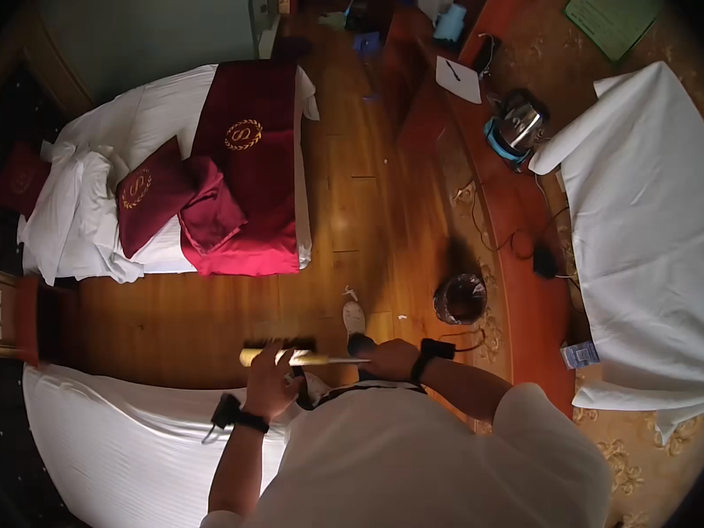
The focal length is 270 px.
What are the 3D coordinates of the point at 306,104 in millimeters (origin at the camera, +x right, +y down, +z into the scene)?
(-303, -1063, 1564)

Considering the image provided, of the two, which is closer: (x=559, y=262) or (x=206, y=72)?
(x=559, y=262)

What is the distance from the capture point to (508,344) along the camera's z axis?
0.69 metres

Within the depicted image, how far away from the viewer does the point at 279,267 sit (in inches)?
45.01

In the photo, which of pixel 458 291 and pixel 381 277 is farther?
pixel 381 277

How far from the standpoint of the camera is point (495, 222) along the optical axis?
754mm

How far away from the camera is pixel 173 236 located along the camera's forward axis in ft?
3.18

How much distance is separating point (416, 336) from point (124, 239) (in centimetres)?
153.6

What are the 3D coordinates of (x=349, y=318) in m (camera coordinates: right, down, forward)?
(-0.011, 0.272, 1.329)

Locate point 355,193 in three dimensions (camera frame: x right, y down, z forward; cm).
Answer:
(2.2, -41.6, 157.5)

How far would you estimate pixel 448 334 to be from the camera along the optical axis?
1391mm

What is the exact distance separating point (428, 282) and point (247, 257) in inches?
38.36

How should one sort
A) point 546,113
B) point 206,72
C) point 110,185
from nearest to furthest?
point 546,113 → point 110,185 → point 206,72

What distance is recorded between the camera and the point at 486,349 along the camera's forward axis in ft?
4.05

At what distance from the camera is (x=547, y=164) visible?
24.62 inches

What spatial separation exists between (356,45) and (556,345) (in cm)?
251.6

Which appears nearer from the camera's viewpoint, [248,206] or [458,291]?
[248,206]

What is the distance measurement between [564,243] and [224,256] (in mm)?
1316

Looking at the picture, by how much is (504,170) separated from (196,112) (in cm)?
141.1

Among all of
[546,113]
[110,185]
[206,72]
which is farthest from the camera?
[206,72]

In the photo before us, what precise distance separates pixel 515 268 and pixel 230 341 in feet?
4.47

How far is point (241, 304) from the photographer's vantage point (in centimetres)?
137.4

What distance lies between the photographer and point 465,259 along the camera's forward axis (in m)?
1.40
